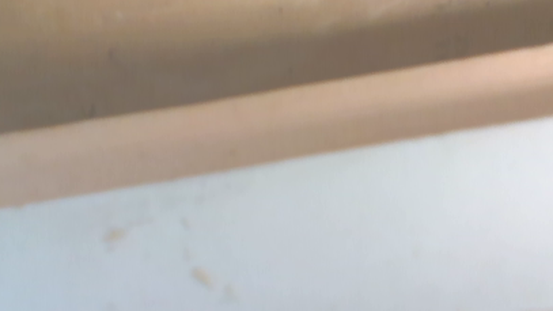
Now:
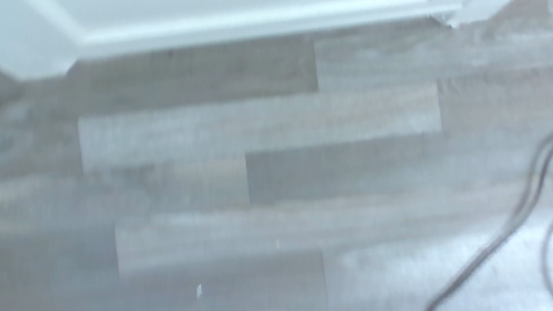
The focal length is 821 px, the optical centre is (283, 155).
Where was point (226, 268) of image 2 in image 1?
out of view
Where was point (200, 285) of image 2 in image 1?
out of view
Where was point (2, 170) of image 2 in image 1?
out of view
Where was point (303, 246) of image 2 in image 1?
out of view
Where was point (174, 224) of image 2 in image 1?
out of view
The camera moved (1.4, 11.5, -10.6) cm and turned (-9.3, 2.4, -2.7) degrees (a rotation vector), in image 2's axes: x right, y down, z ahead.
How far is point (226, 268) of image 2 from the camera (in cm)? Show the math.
In image 1: out of view, so can't triangulate
Depth ≈ 96.4 cm
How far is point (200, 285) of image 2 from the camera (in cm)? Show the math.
In image 1: out of view, so can't triangulate
Depth ≈ 96.2 cm
